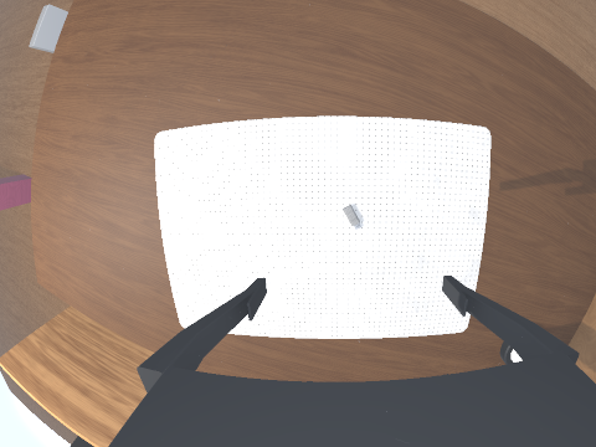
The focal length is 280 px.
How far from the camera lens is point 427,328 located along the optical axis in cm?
40.0

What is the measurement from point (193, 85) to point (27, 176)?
201.7cm

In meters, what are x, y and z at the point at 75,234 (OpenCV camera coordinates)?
(-0.458, 0.015, 0.457)

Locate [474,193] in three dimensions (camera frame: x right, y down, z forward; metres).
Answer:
(0.249, -0.046, 0.346)

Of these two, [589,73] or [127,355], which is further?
[589,73]

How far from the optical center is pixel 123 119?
393 mm

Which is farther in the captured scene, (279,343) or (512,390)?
(279,343)

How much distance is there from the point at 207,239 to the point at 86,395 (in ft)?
1.630

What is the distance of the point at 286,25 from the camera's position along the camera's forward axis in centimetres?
33.3

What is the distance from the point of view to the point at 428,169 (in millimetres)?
350

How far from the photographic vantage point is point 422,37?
0.310 m

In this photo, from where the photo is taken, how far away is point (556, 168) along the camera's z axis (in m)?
0.313

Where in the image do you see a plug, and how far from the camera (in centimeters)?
(352, 216), 37.0 centimeters

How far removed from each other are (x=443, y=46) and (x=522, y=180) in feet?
0.762

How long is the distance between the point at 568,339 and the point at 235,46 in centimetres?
83.5

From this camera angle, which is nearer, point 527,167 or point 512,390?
point 512,390

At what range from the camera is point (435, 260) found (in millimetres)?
375

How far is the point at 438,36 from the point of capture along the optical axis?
30.5cm
